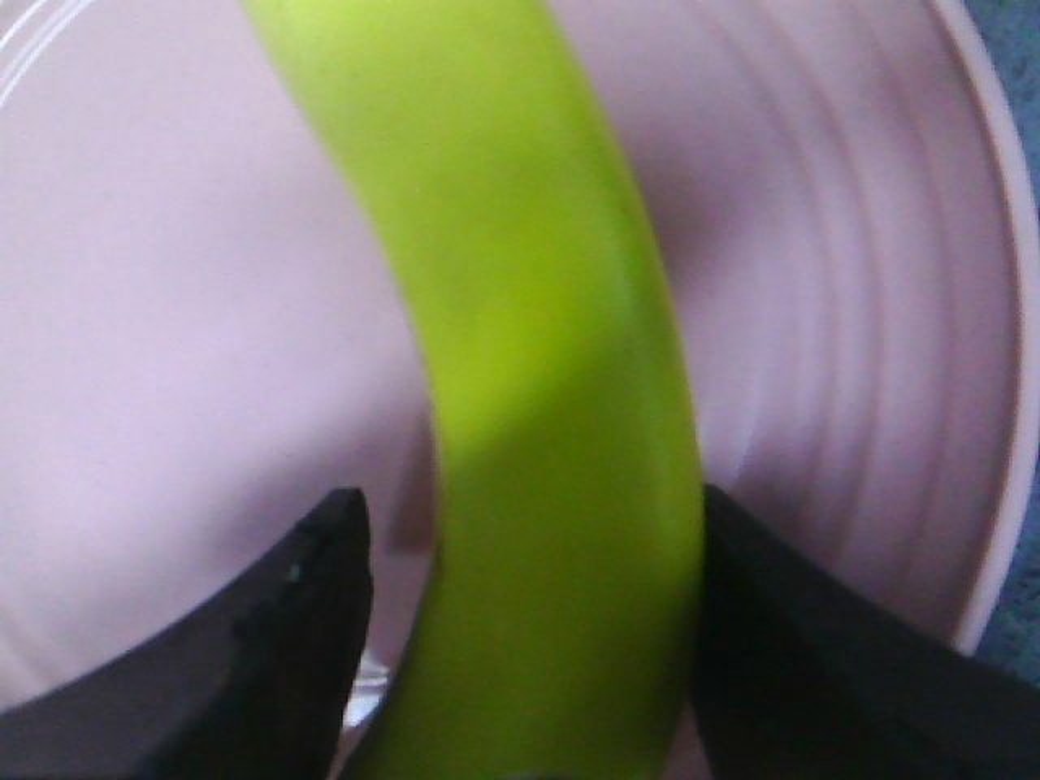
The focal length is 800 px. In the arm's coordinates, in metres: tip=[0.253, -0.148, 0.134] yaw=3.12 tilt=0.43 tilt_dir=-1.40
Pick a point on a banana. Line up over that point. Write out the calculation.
Banana: pixel (537, 408)
Spot straight below the gripper: (518, 585)
Gap right in the image ≈ 0.003 m
Gap up in the image ≈ 0.025 m
Image right, in the arm's axes = (cos(yaw), sin(yaw)) = (cos(3.12), sin(3.12)) = (-1.000, 0.022)
Image up, in the arm's axes = (-sin(yaw), cos(yaw)) = (-0.022, -1.000)
Move = gap right × image right + gap up × image up = 0.003 × (-1.000, 0.022) + 0.025 × (-0.022, -1.000) = (-0.004, -0.025) m
Target = tip + move = (0.253, -0.148) + (-0.004, -0.025) = (0.249, -0.173) m
Distance to move = √((-0.004)² + (-0.025)²) = 0.025 m
Already lined up (within 0.02 m)? 0.025 ≥ 0.02, so no
